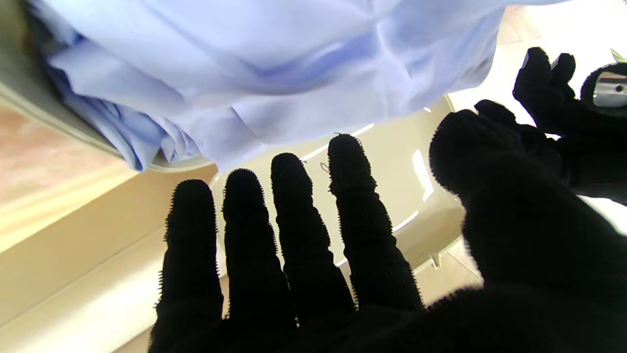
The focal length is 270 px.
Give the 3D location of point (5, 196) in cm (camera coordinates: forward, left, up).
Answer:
(24.6, 29.2, -1.9)

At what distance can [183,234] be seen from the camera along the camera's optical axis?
10.3 cm

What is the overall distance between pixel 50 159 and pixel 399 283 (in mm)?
297

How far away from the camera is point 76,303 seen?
24.0 cm

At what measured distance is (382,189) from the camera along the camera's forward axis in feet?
1.119

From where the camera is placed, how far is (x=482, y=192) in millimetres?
64

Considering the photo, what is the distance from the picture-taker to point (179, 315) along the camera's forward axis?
85 millimetres

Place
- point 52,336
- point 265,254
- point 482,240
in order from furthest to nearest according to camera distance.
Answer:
point 52,336, point 265,254, point 482,240

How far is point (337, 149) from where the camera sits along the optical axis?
12.0 centimetres

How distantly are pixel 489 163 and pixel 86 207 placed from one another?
1.155 ft

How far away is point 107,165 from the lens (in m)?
0.279

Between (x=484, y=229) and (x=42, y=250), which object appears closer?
(x=484, y=229)

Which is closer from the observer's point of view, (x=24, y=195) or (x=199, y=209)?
(x=199, y=209)

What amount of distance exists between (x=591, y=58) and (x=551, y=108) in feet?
2.038

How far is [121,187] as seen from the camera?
0.947ft

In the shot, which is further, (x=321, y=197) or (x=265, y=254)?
(x=321, y=197)

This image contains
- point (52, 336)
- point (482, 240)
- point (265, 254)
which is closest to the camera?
point (482, 240)

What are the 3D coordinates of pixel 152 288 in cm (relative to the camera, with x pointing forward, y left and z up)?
(26.0, 16.0, -11.0)

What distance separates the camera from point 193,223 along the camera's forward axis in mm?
105

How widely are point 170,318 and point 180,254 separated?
0.072 ft

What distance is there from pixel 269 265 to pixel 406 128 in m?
0.326

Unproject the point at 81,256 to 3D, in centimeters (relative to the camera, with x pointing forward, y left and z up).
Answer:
(25.6, 22.8, -7.7)

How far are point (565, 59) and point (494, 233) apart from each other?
0.188 meters
